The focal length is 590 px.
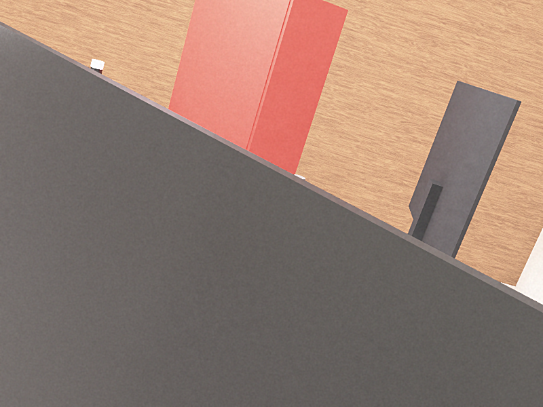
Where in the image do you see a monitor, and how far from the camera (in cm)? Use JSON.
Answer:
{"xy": [459, 165], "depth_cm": 126.3}

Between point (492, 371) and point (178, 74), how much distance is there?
1.350m

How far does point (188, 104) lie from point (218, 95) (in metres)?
0.126

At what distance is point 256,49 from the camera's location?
144.0 cm

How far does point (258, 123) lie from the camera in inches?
56.97

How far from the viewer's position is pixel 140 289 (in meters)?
0.794

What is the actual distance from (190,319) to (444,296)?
340 mm

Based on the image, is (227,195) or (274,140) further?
(274,140)

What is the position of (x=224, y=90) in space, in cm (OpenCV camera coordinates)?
(-12.2, -29.2, 152.2)

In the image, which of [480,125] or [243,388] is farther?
[480,125]

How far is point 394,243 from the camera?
539 mm

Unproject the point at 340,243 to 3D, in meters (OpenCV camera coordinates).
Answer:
(0.068, 0.040, 0.578)

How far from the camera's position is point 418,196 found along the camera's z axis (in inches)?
63.10

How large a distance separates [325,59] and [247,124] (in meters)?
0.269

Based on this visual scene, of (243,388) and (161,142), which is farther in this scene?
(161,142)

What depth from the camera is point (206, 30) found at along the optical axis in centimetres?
157.0

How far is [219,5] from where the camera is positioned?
5.031ft

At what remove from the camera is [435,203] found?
135.8cm
